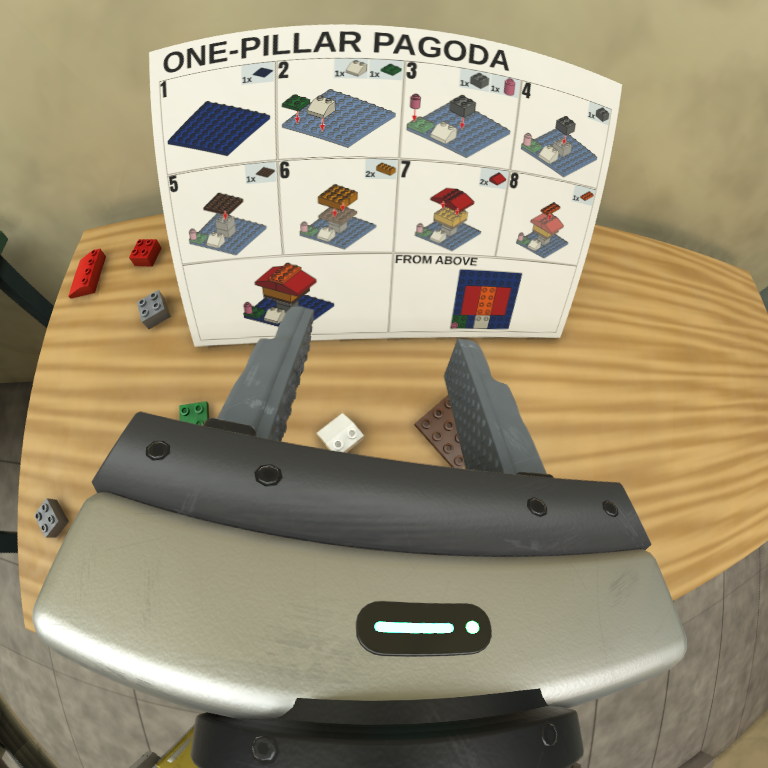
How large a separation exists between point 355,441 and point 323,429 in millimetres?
35

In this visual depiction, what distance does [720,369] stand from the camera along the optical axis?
1.442 feet

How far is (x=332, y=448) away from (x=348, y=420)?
31mm

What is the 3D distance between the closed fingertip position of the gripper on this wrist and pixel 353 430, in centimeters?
19.0

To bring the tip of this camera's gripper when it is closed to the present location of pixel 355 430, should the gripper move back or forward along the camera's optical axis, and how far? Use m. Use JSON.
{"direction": "forward", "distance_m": 0.179}

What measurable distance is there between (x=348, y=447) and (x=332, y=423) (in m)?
0.031

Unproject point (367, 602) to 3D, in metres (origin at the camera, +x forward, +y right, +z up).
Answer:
(0.044, -0.002, -0.029)

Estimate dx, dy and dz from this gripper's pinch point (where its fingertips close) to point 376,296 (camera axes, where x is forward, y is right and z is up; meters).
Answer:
(0.200, -0.007, 0.068)

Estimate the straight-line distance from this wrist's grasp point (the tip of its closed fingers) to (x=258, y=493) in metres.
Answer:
0.105

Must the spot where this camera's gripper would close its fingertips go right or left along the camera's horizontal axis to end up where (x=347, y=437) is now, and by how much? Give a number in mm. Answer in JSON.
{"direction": "left", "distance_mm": 32}

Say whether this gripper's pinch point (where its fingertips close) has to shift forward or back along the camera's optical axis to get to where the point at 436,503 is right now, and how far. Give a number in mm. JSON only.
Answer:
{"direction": "back", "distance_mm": 90}

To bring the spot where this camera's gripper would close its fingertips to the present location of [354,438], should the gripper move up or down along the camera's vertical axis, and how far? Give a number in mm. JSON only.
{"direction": "down", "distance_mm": 66}

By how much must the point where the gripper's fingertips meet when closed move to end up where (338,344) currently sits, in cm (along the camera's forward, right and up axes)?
(23.1, -4.7, 2.5)

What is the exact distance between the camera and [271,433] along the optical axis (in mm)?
86

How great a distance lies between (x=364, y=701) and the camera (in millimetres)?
30

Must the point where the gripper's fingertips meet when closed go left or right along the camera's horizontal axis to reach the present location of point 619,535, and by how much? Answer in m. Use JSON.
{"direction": "right", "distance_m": 0.050}

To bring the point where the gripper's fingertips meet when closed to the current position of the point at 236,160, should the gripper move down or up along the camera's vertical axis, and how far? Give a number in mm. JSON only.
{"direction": "up", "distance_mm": 168}

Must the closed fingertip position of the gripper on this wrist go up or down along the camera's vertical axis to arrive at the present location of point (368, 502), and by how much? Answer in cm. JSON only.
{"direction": "down", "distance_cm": 3.6}

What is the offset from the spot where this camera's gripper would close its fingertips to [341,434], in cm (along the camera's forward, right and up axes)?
(18.0, -3.8, -6.3)

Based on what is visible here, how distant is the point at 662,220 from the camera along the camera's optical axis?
0.522 metres
